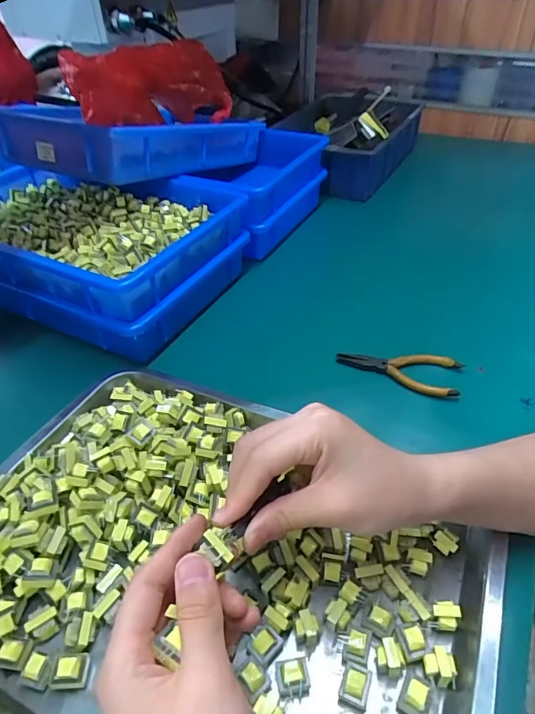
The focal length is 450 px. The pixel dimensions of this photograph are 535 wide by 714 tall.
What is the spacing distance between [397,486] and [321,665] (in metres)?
0.135

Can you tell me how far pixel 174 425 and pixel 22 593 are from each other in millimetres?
159

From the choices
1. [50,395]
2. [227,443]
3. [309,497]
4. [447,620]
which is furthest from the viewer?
[50,395]

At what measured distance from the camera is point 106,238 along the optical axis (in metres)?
0.540

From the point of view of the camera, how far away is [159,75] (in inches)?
24.40

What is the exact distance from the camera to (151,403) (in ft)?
1.342

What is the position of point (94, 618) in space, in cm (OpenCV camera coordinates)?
(-11.4, 17.2, 29.8)

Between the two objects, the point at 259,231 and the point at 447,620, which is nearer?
the point at 447,620

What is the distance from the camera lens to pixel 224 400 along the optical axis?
0.432 meters

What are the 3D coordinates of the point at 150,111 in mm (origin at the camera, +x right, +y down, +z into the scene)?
(-164, -345, 634)

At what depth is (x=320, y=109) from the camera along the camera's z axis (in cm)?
96.1

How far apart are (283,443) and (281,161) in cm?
67.9

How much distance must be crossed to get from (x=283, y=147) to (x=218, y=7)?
1.746 ft

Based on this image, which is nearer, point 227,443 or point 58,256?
point 227,443

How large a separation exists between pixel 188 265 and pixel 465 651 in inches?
16.83

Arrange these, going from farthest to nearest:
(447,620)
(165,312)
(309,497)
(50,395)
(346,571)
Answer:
(50,395)
(165,312)
(346,571)
(447,620)
(309,497)

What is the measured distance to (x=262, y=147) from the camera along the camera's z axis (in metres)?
0.793

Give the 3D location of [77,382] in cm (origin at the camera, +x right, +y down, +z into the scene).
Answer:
(-24.4, 3.3, 58.0)

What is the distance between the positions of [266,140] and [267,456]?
2.239ft

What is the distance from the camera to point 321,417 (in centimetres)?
25.9

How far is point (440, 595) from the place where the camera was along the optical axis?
0.319 metres

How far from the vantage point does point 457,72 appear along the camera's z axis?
0.985 m

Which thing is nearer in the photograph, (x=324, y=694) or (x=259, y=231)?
(x=324, y=694)
